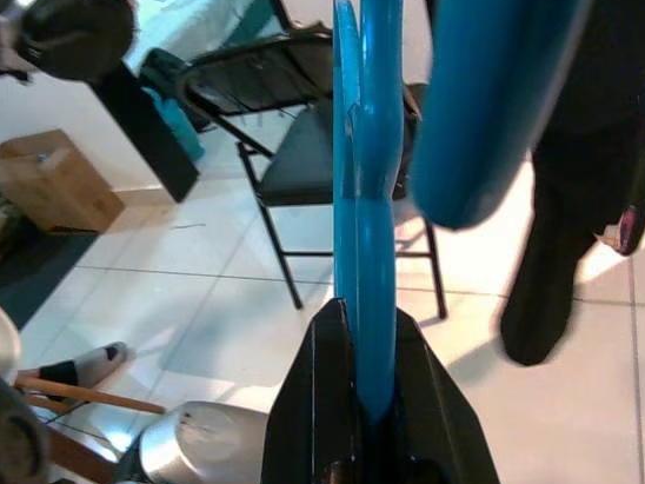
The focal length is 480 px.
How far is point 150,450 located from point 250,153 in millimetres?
790

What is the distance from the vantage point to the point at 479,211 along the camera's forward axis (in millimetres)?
75

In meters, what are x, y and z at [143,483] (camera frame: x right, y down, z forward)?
(-0.122, 0.164, 0.317)

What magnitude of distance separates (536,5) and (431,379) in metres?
0.05

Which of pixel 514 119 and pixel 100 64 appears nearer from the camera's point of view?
pixel 514 119

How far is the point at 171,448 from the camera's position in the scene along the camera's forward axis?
350 mm

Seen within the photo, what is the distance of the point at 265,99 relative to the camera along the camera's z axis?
2.900ft

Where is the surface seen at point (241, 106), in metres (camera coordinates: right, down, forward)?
(-0.155, -0.259, 0.909)

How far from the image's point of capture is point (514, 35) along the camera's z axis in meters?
0.06

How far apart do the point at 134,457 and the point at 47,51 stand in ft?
0.96

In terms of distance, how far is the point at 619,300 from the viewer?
3.187 ft

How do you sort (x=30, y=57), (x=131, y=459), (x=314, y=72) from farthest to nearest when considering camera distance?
(x=314, y=72), (x=131, y=459), (x=30, y=57)

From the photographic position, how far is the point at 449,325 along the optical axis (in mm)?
1067

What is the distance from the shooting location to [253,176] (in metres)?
1.05

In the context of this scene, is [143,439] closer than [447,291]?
Yes

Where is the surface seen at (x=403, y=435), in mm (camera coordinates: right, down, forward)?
(11, 27, 65)

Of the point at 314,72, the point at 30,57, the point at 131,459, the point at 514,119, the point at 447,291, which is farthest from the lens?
the point at 447,291

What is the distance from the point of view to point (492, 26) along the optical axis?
2.46 inches

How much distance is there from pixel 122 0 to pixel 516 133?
298 mm

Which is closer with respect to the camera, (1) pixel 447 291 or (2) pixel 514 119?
(2) pixel 514 119

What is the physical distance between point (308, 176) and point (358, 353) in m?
0.93

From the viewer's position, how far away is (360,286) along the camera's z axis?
73 millimetres
